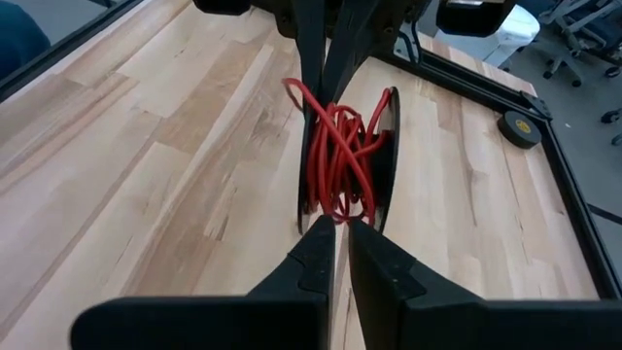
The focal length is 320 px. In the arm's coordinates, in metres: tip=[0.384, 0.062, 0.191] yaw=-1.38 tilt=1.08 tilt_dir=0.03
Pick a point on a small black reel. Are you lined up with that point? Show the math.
Small black reel: pixel (385, 156)
Going straight down, the gripper lands at: (256, 347)
Error right in the picture: about 0.017 m
Error up in the picture: about 0.033 m
Picture right, in the arm's axes = (cos(yaw), sin(yaw)) = (cos(-1.38), sin(-1.38)) = (0.190, -0.982)
Picture up, in the arm's axes = (-sin(yaw), cos(yaw)) = (0.982, 0.190)
Move = error right * picture right + error up * picture up = 0.017 * (0.190, -0.982) + 0.033 * (0.982, 0.190) = (0.036, -0.010) m
New position = tip + move = (0.384, 0.062) + (0.036, -0.010) = (0.420, 0.052) m
Distance to move = sqrt(0.036^2 + (-0.010)^2) = 0.037 m
Lined up (within 0.02 m)? 0.037 >= 0.02, so no
